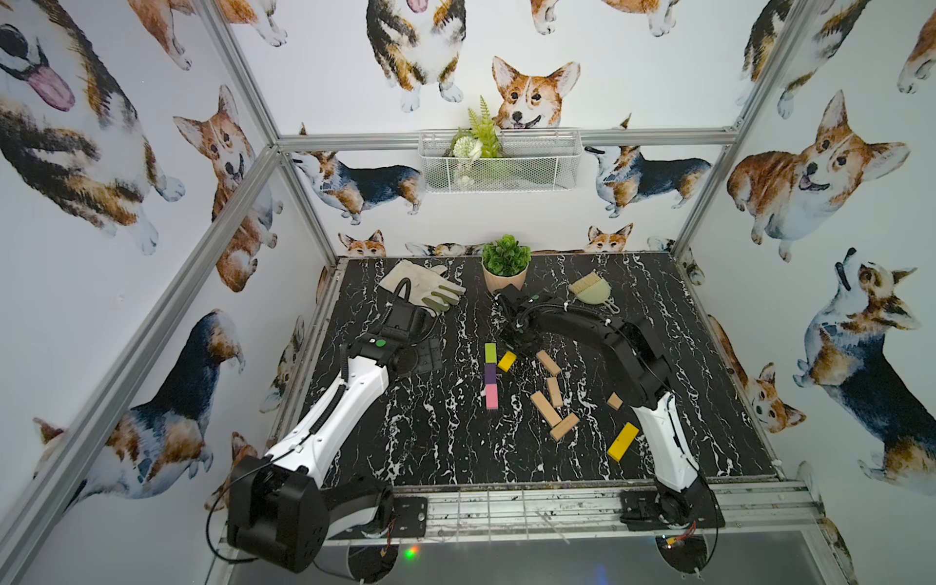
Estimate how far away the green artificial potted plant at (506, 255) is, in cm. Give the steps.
Edges: (481, 255), (531, 255)
Real size ≈ 14.3 cm
Size in pixels = 531 - 481 = 50 px
Focal length ≈ 360 px
Distance = focal length * real size / size in pixels = 360 * 14.3 / 50 = 103.0 cm
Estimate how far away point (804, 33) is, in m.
0.758
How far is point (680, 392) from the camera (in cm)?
93.5
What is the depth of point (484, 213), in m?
1.151
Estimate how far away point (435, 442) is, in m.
0.850
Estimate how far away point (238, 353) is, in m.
0.792
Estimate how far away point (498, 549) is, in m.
0.742
